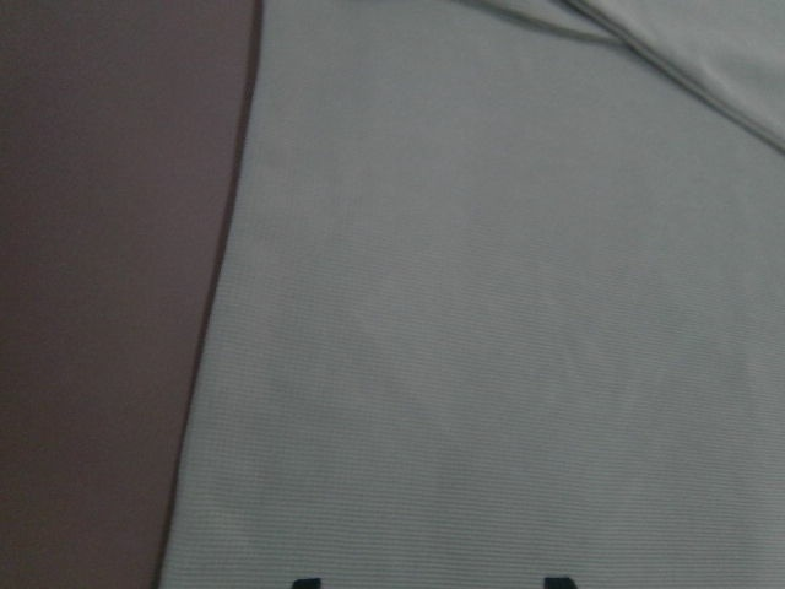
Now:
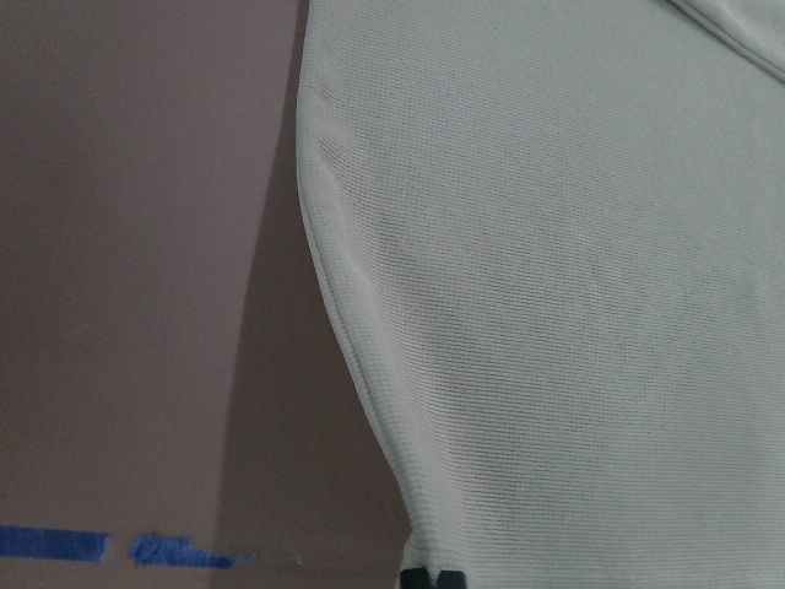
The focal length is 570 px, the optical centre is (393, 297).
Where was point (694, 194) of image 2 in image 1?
[679, 262]
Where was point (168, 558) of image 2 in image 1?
out of view
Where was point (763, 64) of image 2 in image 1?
[747, 124]
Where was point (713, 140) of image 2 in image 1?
[697, 204]
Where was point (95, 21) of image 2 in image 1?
[20, 81]
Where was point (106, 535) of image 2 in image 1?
out of view
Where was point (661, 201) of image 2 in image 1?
[643, 270]
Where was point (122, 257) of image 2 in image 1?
[33, 342]
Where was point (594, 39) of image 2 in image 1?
[569, 100]
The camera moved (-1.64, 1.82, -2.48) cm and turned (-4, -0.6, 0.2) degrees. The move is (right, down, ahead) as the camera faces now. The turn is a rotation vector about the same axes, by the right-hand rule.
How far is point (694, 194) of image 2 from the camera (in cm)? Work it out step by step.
Same point in image 1: (679, 262)
Lens distortion: small
Without the rotation = (679, 262) rotated by (4, 0.6, -0.2) degrees = (688, 220)
Shift in y = 220 - 194 = 26 px
Pixels from centre = 220 - 297 = -77 px
Depth = (focal length · move down - pixels from centre · move ahead) / shift = (570 · 1.82 - (-77) · (-2.48)) / 26 = (1037.4 - 190.96) / 26 = 846.44 / 26 = 32.6 cm
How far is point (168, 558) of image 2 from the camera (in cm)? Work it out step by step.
Same point in image 1: out of view, so can't triangulate
Estimated depth ≈ 21.5 cm
